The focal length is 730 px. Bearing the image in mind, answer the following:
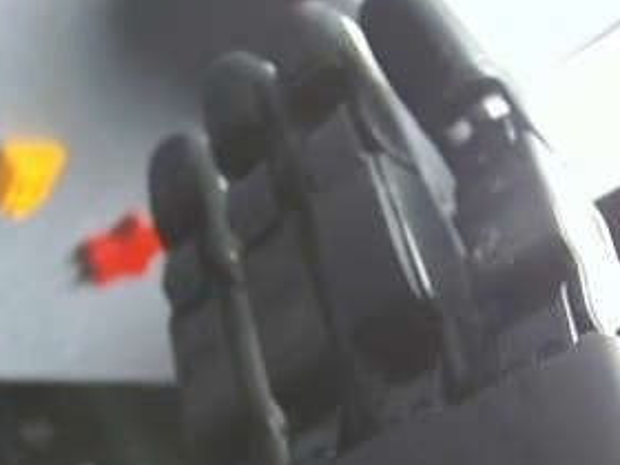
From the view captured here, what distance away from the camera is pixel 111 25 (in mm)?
342

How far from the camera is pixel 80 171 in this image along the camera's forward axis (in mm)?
406

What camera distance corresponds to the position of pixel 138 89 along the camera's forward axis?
38.5cm

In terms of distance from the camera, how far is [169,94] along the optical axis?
402 millimetres

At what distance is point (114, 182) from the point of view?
0.432 meters

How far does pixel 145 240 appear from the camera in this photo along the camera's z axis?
1.563 feet
